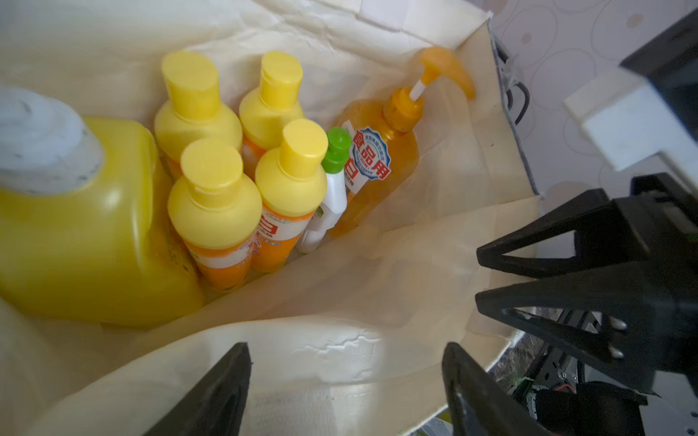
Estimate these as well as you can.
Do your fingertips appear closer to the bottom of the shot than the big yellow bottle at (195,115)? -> Yes.
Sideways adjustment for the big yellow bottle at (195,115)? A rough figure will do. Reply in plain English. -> The left/right displacement of the big yellow bottle at (195,115) relative to the tool tip is 9 cm left.
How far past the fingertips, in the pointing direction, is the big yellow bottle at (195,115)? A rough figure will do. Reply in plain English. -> The big yellow bottle at (195,115) lies ahead of the gripper tips, along the gripper axis, by 9 cm.
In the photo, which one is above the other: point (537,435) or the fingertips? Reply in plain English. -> The fingertips appear above point (537,435) in the photo.
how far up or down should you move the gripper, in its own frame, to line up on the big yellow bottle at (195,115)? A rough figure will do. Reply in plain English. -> The up/down offset of the big yellow bottle at (195,115) from the tool axis, in the gripper's frame, is 7 cm up.
